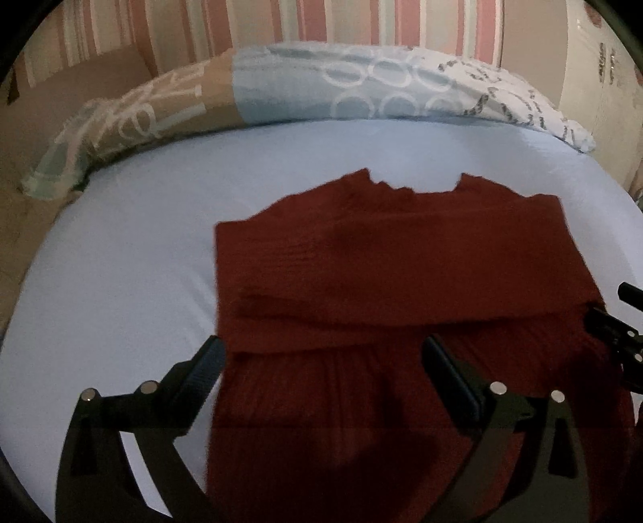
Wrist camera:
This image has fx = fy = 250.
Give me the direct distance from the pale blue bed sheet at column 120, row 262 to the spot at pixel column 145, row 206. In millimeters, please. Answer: 118 millimetres
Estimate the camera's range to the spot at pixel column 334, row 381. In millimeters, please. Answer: 145 millimetres
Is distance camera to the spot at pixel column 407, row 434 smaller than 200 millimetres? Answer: yes
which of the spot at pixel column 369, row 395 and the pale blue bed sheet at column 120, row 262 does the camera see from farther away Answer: the pale blue bed sheet at column 120, row 262
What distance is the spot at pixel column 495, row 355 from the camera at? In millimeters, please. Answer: 143 millimetres
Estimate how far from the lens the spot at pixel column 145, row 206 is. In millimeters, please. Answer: 313 millimetres
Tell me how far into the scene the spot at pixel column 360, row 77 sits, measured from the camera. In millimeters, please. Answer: 398 millimetres
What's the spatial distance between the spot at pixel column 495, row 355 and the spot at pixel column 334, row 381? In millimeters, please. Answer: 122 millimetres
